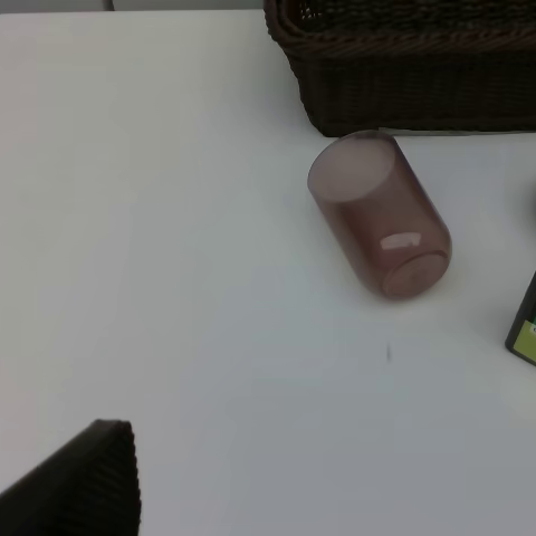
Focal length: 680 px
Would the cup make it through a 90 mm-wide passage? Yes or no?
yes
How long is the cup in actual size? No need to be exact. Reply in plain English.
The overall length of the cup works out to 113 mm.
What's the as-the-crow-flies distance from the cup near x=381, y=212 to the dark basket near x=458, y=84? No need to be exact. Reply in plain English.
The dark basket lies at a distance from the cup of about 138 mm.
